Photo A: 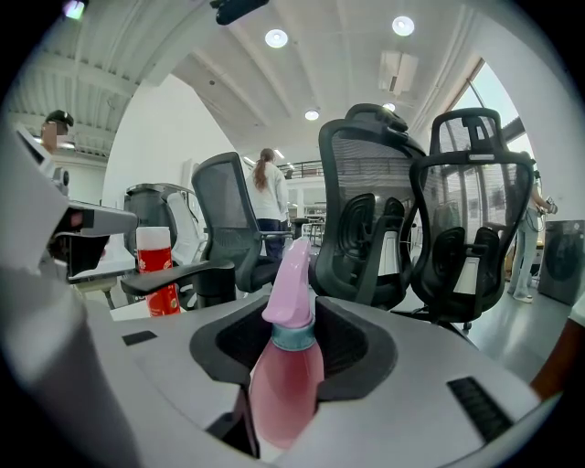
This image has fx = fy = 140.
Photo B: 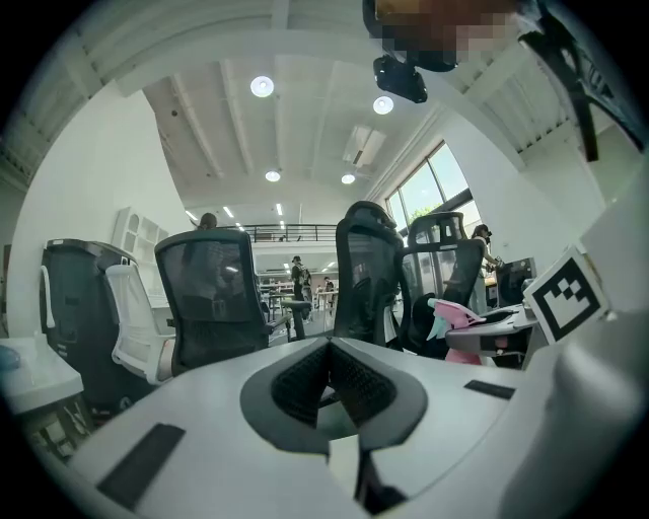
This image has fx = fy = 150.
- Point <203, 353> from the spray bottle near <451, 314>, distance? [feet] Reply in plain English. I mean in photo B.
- Roughly 2.7 feet in a straight line.
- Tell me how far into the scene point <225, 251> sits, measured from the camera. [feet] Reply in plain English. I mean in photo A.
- Depth: 2.4 feet.
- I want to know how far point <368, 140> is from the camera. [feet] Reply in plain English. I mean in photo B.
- Around 11.7 feet.
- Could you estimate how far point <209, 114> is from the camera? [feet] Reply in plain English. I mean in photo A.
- Roughly 8.0 feet.
